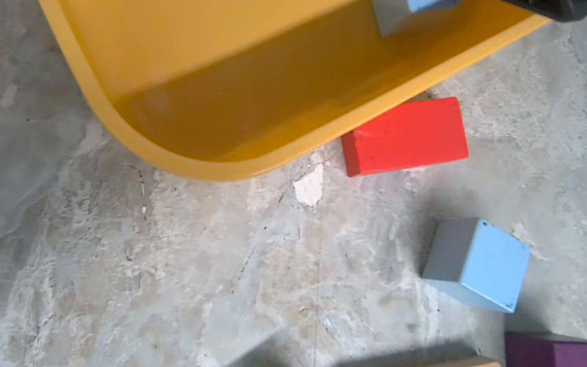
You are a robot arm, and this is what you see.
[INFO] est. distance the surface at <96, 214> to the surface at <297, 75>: 11 centimetres
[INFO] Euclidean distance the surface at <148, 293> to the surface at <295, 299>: 7 centimetres
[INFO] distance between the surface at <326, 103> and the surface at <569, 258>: 16 centimetres
